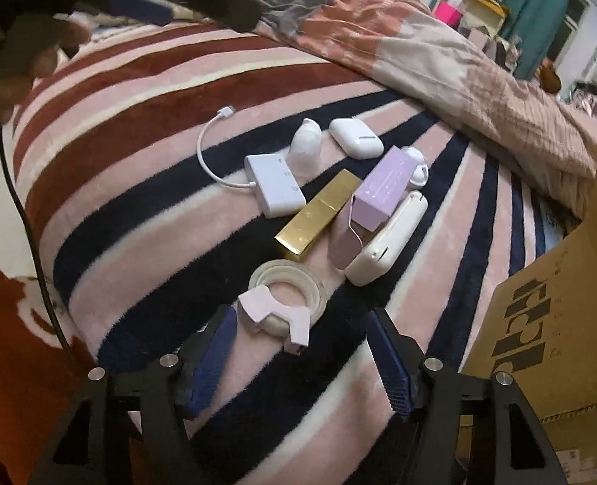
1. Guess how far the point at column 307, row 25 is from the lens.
The camera is 362mm from the point at column 307, row 25.
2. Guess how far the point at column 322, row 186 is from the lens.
The camera is 196mm from the point at column 322, row 186.
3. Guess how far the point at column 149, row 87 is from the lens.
The camera is 213mm from the point at column 149, row 87.
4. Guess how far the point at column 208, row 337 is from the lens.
The camera is 88mm from the point at column 208, row 337.
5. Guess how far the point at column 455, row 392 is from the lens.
The camera is 57mm from the point at column 455, row 392.
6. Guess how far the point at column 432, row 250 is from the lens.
The camera is 191mm from the point at column 432, row 250.
